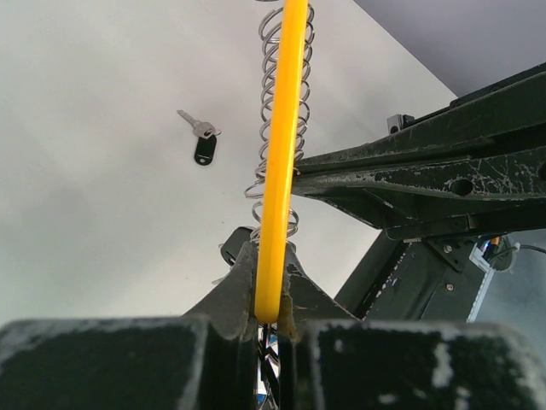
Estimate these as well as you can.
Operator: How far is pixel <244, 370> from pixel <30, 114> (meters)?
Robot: That's roughly 0.443 meters.
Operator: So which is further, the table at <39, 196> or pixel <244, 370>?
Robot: the table at <39, 196>
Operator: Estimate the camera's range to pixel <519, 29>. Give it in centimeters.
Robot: It's roughly 62.2 centimeters from the lens.
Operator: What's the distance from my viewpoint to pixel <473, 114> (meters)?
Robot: That's 0.165 meters.
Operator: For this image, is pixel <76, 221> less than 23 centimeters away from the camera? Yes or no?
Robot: no
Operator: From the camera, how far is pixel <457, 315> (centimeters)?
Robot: Somewhere near 47.3 centimeters.
